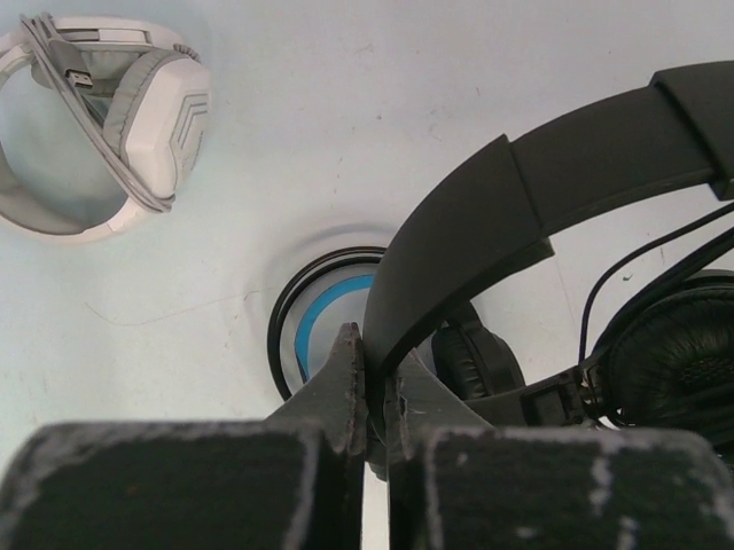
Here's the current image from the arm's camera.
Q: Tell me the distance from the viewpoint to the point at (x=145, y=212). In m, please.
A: 0.409 metres
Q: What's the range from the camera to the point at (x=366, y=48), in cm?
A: 48.6 centimetres
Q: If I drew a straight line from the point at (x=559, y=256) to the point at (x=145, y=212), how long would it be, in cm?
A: 38.1 centimetres
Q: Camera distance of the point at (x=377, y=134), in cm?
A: 47.9 centimetres
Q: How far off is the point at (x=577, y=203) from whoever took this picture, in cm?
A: 7.7 centimetres
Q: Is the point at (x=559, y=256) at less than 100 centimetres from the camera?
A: yes
